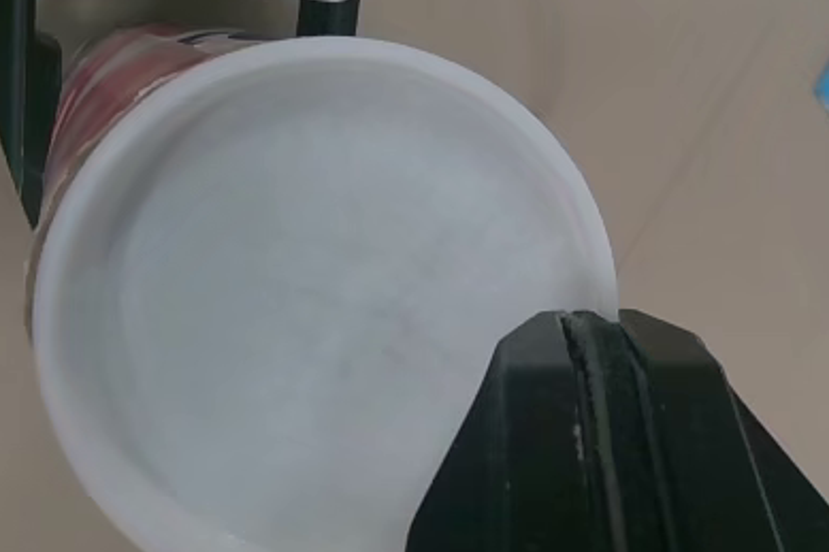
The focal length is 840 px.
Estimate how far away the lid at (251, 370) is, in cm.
9.6
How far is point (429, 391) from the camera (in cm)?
10.8
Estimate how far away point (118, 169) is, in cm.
8.6
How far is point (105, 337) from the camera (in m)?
0.092
